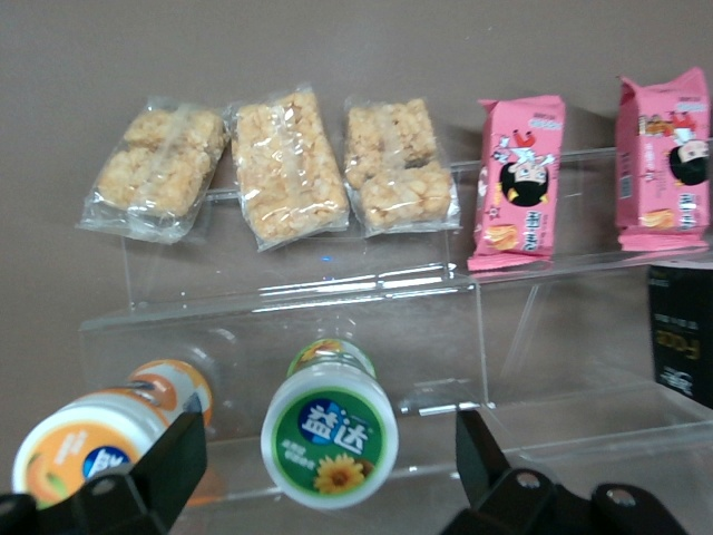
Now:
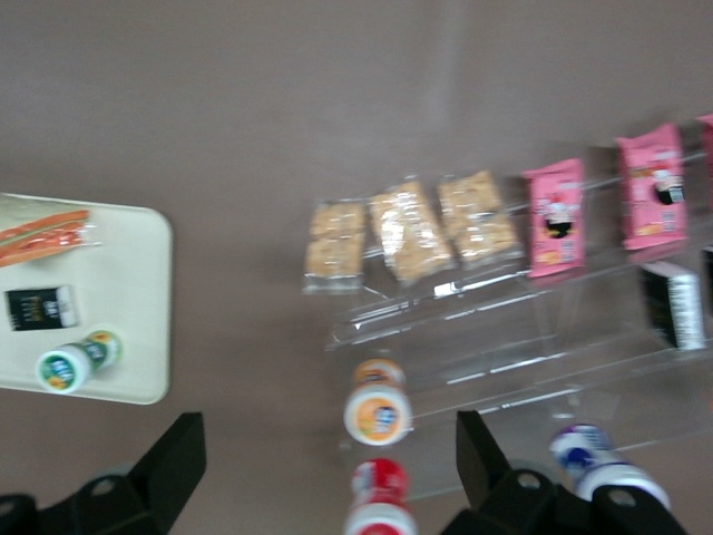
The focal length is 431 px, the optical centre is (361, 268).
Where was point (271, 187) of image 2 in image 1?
[87, 69]
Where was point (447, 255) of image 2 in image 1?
[338, 207]
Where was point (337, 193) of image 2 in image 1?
[191, 98]
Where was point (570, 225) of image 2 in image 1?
[545, 189]
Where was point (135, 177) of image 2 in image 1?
out of view
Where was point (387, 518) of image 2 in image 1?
out of view
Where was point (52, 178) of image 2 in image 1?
out of view
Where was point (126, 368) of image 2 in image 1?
out of view
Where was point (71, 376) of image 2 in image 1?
out of view
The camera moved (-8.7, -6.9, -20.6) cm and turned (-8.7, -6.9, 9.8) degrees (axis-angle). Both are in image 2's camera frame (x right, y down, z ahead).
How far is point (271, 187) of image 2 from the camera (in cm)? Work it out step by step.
Match in image 1: (87, 69)
Lens distortion: small
Corrected for the turn = (87, 69) rotated by (8.7, 6.9, -9.8) degrees = (103, 49)
Parallax in x = 103 - 271 = -168 px
Pixels from centre = 103 - 361 = -258 px
Depth = (focal length * move right - pixels from centre * move ahead) / parallax = (431 * (-8.7) - (-258) * (-20.6)) / (-168) = (-3749.7 - 5314.8) / (-168) = -9064.5 / (-168) = 54.0 cm
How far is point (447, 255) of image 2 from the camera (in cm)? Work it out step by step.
Match in image 1: (338, 207)
Lens distortion: small
Corrected for the turn = (338, 207) rotated by (8.7, 6.9, -9.8) degrees = (374, 139)
Parallax in y = 139 - 255 = -116 px
Pixels from centre = 139 - 268 = -129 px
Depth = (focal length * move down - pixels from centre * move ahead) / parallax = (431 * (-6.9) - (-129) * (-20.6)) / (-116) = (-2973.9 - 2657.4) / (-116) = -5631.3 / (-116) = 48.5 cm
